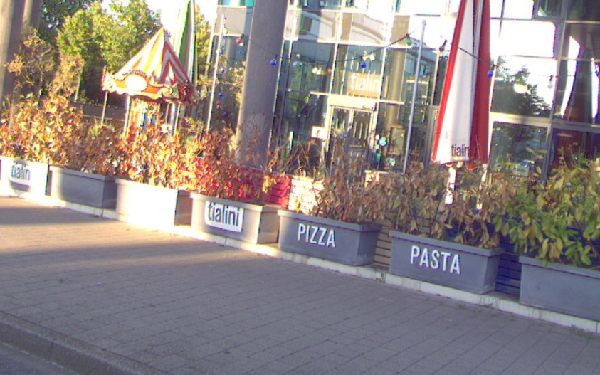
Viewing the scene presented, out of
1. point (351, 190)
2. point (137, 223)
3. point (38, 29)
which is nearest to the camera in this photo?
point (351, 190)

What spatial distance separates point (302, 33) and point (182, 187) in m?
9.55

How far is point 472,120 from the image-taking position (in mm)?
10357

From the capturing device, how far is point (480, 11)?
1038 centimetres

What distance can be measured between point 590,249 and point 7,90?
9.46 m

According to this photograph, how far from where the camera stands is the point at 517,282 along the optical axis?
7.40 meters

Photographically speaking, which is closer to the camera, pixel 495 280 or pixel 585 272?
pixel 585 272

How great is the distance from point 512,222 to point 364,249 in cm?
149

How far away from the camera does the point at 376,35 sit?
16.7 metres

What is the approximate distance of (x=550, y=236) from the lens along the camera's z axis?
616cm

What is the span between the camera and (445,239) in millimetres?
6999

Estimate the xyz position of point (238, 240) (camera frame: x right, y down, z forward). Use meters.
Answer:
(-0.68, 0.56, 7.95)

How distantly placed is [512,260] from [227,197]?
3.27 metres

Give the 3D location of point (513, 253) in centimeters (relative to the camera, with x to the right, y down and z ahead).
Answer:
(209, 62, 686)

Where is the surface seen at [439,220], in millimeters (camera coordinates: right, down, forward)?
(1429, 321, 7179)

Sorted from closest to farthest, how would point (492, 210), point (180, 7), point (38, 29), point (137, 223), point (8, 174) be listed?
point (492, 210) → point (137, 223) → point (8, 174) → point (38, 29) → point (180, 7)

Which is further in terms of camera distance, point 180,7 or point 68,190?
point 180,7

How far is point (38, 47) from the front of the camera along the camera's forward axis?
477 inches

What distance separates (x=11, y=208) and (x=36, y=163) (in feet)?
5.03

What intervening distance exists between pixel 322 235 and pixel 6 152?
5.31 meters

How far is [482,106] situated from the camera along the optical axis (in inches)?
411

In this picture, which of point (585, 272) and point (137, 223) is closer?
point (585, 272)

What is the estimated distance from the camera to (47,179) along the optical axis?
972 cm
